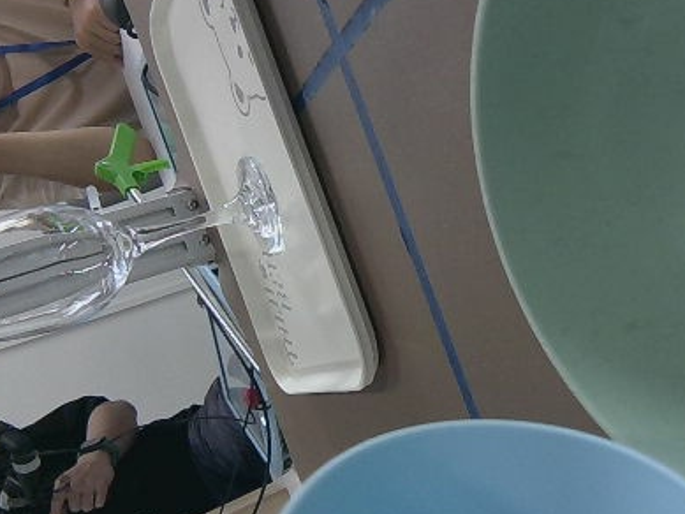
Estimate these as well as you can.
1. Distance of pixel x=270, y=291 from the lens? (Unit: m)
0.632
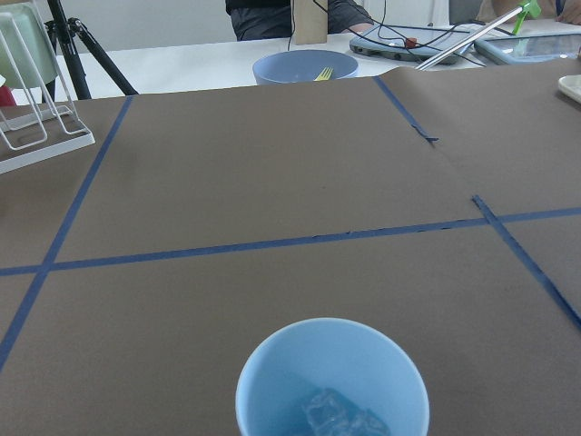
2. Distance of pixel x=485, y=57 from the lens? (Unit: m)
1.046
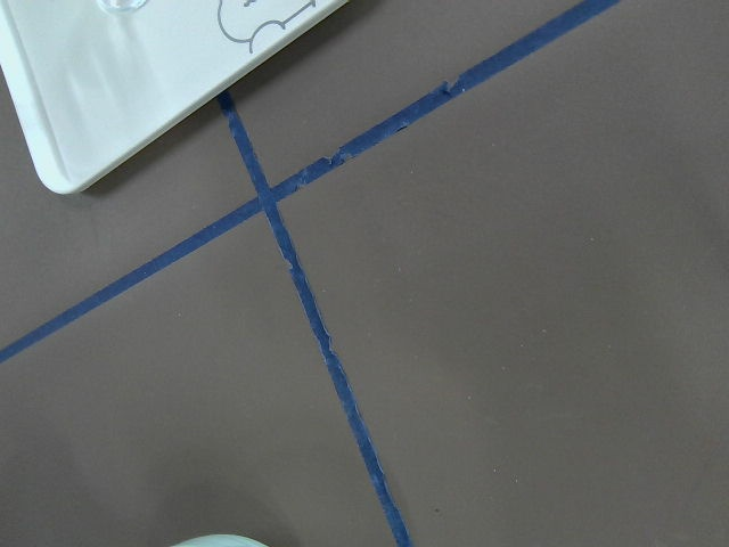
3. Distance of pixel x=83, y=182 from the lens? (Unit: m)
0.386
